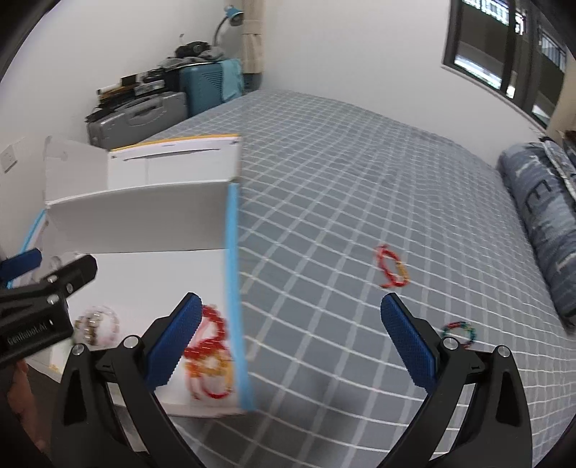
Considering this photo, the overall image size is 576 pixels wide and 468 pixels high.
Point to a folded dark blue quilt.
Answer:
(539, 224)

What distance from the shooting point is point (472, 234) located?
18.02 inches

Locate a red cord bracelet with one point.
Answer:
(391,267)

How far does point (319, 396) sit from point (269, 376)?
0.199 feet

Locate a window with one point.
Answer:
(504, 54)

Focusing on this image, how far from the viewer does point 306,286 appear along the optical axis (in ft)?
0.979

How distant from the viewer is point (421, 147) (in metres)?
0.784

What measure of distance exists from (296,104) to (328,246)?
0.869 meters

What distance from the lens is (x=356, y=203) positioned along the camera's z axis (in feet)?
1.547

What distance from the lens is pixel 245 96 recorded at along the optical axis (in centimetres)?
99.2

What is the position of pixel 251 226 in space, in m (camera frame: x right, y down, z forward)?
(-0.072, -0.012, 0.367)

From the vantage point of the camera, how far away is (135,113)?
60.5 cm

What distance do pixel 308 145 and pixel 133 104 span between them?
0.755m

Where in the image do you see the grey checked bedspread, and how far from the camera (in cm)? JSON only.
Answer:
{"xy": [342, 180], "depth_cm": 54.0}

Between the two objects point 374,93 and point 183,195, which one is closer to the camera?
point 183,195

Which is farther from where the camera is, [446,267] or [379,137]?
[379,137]

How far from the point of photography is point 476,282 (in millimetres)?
331

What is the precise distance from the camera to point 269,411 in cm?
17.8

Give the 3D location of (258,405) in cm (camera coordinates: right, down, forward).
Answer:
(-3.8, 18.2, 18.2)

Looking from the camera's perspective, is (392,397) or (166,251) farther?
(166,251)

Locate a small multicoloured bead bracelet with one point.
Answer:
(459, 332)

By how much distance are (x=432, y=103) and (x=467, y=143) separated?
10.80 inches
